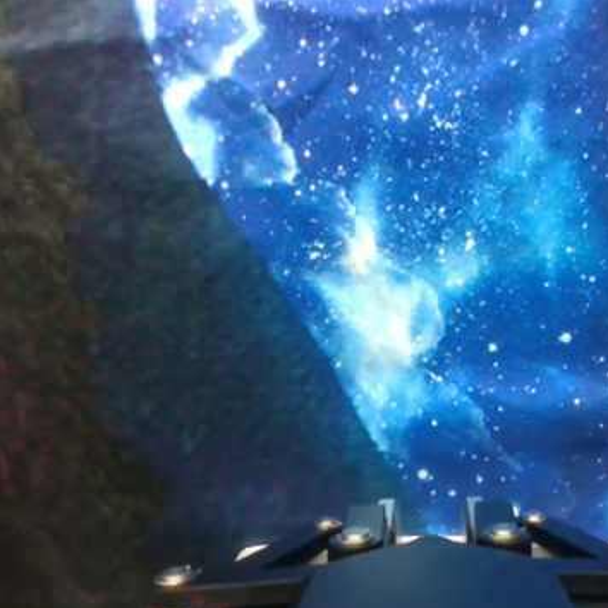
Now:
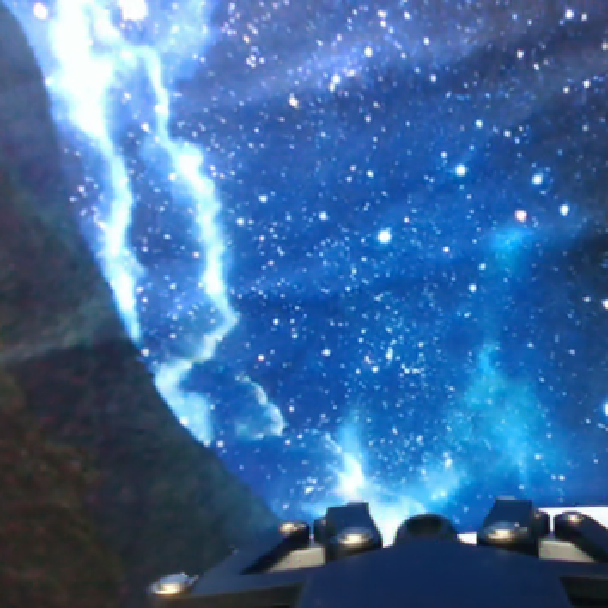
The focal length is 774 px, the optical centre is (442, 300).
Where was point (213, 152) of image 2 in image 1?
out of view
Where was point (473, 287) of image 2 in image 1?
[524, 29]
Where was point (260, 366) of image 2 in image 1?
[278, 95]
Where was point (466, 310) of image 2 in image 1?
[513, 56]
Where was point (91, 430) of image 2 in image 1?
[83, 147]
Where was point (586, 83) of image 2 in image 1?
out of view
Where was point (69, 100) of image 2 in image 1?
out of view
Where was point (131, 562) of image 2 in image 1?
[104, 317]
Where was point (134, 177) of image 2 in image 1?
out of view
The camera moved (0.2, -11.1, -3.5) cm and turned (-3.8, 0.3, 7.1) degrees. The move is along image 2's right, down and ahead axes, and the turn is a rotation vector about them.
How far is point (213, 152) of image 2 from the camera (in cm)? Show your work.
In image 1: out of view, so can't triangulate
Depth by eye ≈ 28.3 cm
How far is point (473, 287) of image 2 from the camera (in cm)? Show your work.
In image 1: (524, 29)
Lens distortion: small
Without the rotation = (524, 29) rotated by (3.8, -0.3, -7.1) degrees = (484, -38)
Disparity in y = -38 − 287 = -325 px
Pixels from centre = -38 − 300 = -338 px
Depth = (focal length × move down − pixels from centre × move ahead) ÷ disparity = (774 × (-11.1) − (-338) × (-3.5)) ÷ (-325) = (-8591.4 − 1183) ÷ (-325) = -9774.4 ÷ (-325) = 30.1 cm
